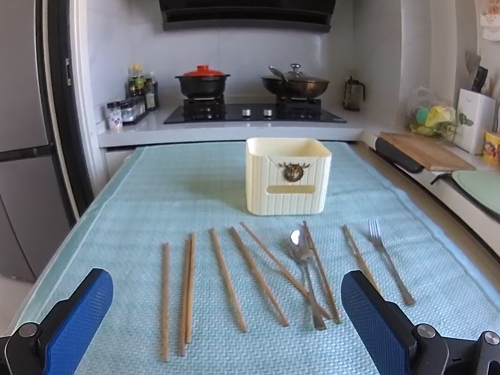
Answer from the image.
<question>I'd like to know the width of the cream utensil holder near (287, 171). A rough figure will do.</question>
<answer>Approx. 159 millimetres</answer>
<question>What's the depth to the cream utensil holder near (287, 171)? A rough figure will do.</question>
<answer>Approx. 489 millimetres</answer>
<question>Estimate the distance between the camera and the metal spoon near (299, 249). A rough figure will do.</question>
<answer>Approx. 416 millimetres</answer>
